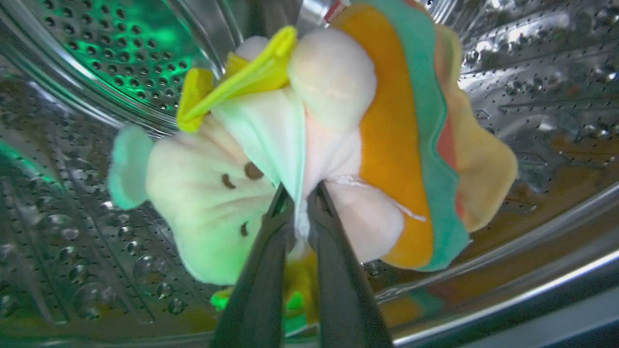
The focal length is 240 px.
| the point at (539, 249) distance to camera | 115 mm. |
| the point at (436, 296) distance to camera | 123 mm. |
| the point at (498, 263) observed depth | 123 mm. |
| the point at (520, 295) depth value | 103 mm. |
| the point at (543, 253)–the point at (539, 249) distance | 4 mm. |
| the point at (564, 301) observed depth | 94 mm. |
